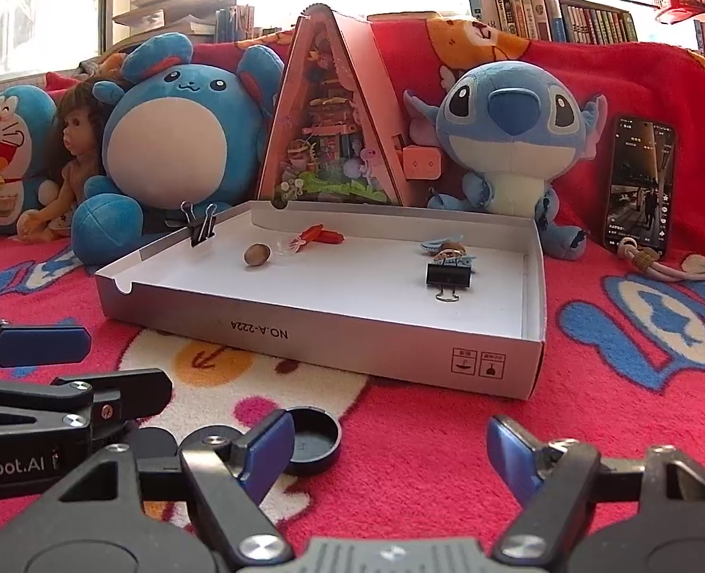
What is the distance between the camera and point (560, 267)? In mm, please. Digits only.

370

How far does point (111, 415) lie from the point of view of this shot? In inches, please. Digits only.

5.5

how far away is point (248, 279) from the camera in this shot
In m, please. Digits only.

0.356

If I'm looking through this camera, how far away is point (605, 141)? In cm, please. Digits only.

42.9

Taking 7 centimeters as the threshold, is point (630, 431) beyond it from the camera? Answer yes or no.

Yes.

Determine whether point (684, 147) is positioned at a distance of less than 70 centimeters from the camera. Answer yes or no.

Yes.

